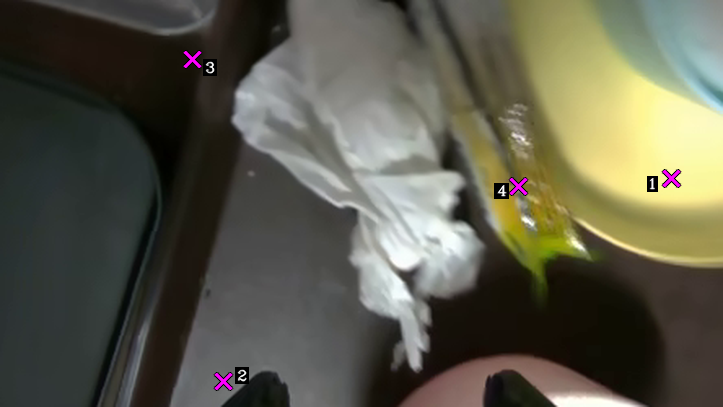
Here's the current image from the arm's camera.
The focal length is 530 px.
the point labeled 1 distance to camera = 0.18m
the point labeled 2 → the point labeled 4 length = 0.12m
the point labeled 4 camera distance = 0.14m
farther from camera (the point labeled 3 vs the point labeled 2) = the point labeled 2
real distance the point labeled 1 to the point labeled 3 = 0.16m
